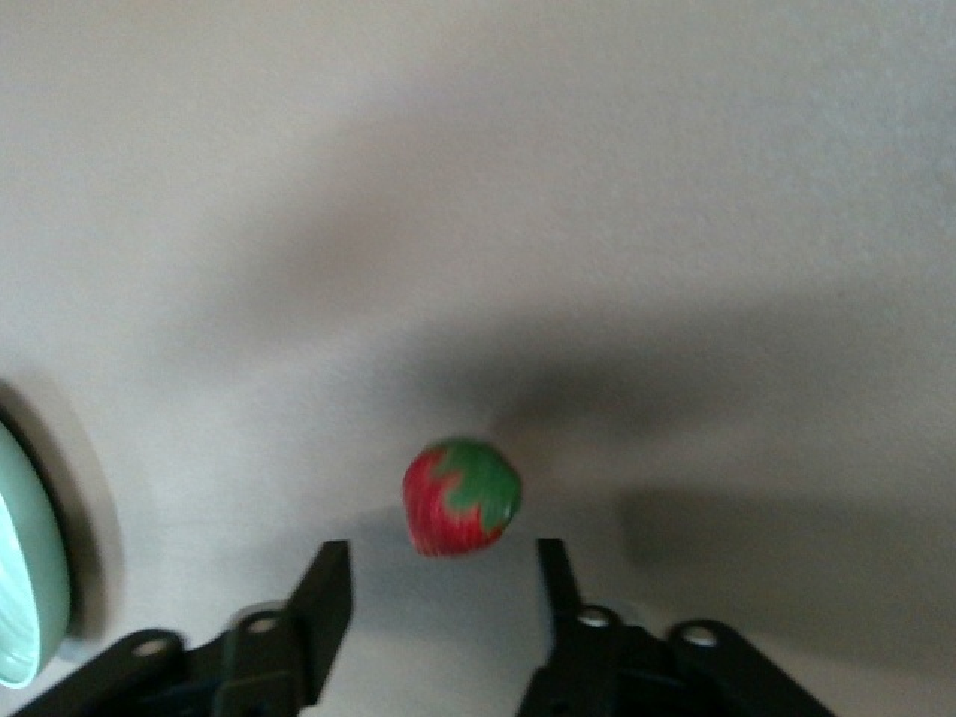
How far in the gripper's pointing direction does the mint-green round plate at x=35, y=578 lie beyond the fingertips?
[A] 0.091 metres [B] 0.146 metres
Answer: [B]
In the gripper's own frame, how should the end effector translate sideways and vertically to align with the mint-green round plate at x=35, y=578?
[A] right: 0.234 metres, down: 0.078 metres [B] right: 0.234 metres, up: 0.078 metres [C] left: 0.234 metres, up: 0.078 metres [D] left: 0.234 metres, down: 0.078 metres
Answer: [D]
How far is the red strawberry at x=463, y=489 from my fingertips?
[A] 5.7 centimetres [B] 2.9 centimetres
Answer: [B]
